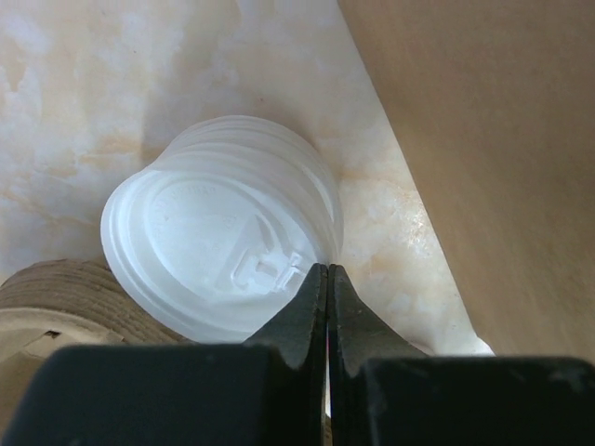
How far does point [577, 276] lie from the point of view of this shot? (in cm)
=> 8.6
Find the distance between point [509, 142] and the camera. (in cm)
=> 8.8
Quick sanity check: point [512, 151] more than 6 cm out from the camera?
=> Yes
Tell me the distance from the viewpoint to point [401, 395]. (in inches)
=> 1.2
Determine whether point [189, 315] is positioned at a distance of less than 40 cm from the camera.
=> Yes
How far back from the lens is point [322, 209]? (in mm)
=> 168
